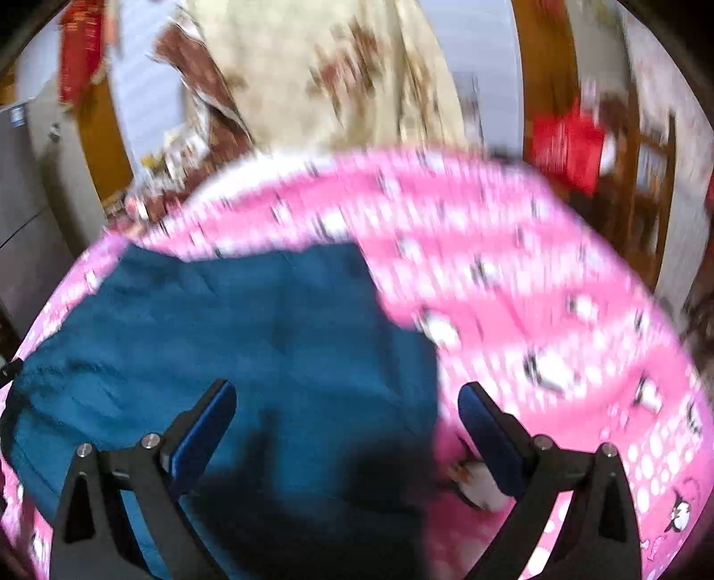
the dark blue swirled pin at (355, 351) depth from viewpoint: No dark blue swirled pin visible
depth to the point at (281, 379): 15.2 centimetres
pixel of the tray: Not in view
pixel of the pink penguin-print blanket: (513, 277)
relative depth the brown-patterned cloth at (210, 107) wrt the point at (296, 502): 54.0 centimetres
